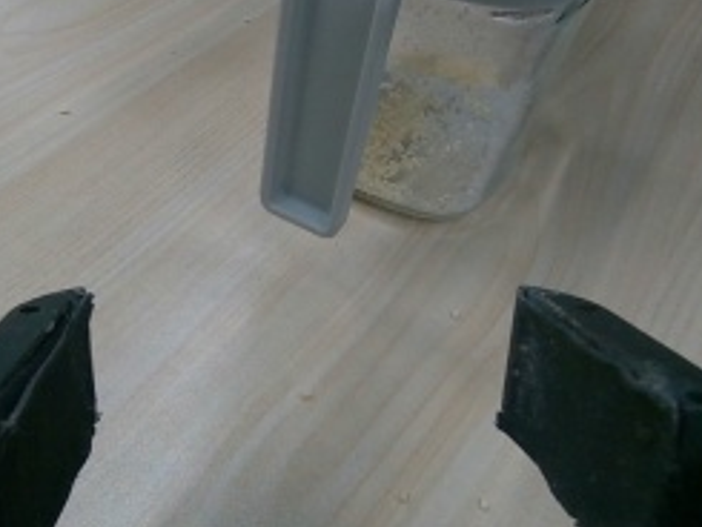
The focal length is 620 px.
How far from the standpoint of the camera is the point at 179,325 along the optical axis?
15.7cm

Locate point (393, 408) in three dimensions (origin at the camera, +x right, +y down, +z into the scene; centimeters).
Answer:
(1.0, 3.5, 15.3)

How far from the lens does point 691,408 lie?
0.226 ft

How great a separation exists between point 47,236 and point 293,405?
8.7cm

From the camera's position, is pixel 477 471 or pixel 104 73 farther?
pixel 104 73

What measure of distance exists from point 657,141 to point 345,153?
147 millimetres

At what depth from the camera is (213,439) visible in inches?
5.51

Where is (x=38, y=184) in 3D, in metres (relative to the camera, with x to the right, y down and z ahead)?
(-0.096, -0.025, 0.181)

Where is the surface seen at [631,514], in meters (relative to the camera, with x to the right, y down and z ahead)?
(0.031, 0.029, 0.075)

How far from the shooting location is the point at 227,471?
136 millimetres

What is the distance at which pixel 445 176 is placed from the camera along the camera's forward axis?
0.587 feet

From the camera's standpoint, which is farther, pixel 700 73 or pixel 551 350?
pixel 700 73

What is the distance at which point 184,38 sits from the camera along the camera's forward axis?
9.50 inches

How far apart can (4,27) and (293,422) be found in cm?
20.0

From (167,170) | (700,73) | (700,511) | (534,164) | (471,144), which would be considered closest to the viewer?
(700,511)

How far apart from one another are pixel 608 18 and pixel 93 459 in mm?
277

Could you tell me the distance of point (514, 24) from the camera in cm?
14.5

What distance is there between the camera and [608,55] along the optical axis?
0.272 metres

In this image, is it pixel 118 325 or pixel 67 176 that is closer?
pixel 118 325

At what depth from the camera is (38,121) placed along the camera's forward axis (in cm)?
19.9

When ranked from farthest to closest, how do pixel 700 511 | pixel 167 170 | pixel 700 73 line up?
pixel 700 73, pixel 167 170, pixel 700 511

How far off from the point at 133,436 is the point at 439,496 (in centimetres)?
7.0

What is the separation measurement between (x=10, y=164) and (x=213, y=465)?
11.9cm
